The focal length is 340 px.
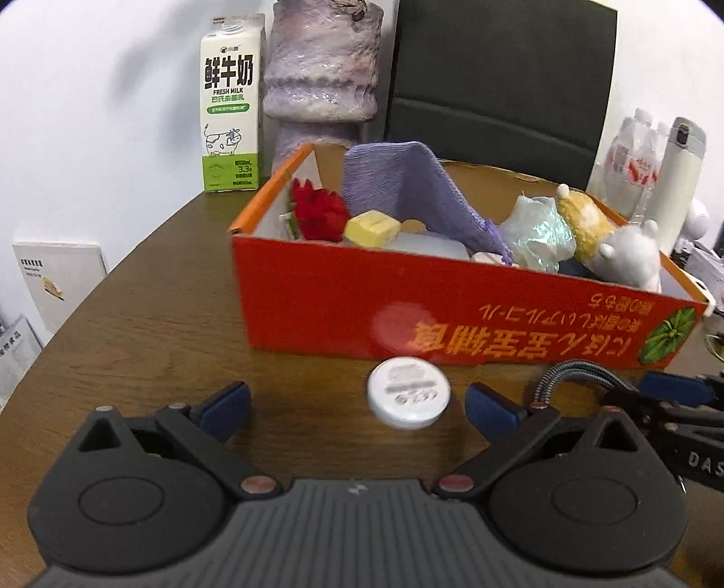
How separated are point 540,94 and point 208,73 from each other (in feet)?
1.243

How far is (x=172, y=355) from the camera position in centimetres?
17.3

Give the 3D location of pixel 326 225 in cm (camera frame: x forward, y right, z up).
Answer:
(19.2, -1.8, 4.5)

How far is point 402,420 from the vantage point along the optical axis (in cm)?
14.9

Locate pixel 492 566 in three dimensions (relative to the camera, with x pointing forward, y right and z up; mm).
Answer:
(37, 20, -40)

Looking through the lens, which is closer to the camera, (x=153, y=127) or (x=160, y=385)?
(x=160, y=385)

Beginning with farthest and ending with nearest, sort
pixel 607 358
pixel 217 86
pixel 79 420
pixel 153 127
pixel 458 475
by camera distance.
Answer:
pixel 153 127
pixel 217 86
pixel 607 358
pixel 79 420
pixel 458 475

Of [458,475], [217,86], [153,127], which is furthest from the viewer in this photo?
[153,127]

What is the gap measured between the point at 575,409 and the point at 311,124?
35.2 cm

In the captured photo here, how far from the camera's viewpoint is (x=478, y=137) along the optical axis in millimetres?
327

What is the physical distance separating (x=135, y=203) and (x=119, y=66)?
26.7cm

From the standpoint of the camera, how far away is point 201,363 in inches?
6.76

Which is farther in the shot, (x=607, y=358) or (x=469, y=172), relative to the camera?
(x=469, y=172)

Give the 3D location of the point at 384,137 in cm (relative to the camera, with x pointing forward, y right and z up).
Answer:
(34.1, 2.9, 18.3)

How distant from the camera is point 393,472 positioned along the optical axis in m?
0.134

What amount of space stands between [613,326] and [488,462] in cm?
15.8

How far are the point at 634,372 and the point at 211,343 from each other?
29.7 centimetres

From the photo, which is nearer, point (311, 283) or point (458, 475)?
point (458, 475)

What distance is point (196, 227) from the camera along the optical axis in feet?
1.006

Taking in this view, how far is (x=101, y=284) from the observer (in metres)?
0.220

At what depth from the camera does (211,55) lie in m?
0.284

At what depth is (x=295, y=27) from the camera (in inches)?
10.07

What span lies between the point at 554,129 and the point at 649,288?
22.2 centimetres
